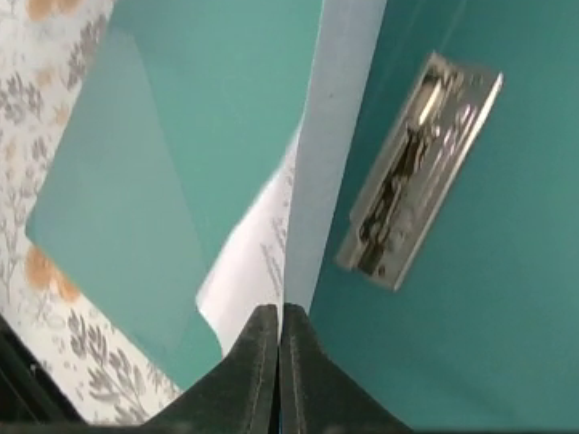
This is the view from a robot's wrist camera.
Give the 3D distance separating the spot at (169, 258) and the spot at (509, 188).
0.192 m
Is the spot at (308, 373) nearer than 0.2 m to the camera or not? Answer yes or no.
Yes
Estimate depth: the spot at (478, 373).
0.238 m
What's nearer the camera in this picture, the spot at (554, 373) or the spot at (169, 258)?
The spot at (554, 373)
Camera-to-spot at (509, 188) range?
0.245 m
